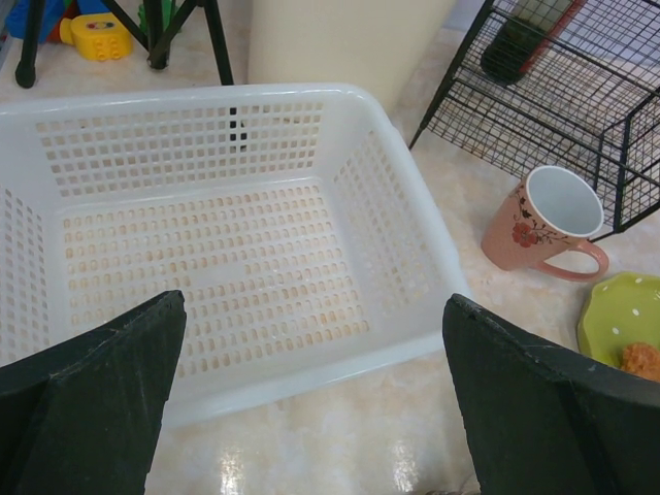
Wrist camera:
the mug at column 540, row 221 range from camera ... 412mm.
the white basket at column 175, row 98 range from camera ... 366mm.
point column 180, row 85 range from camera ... 516mm.
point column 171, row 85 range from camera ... 512mm.
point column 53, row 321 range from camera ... 346mm.
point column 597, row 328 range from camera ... 484mm.
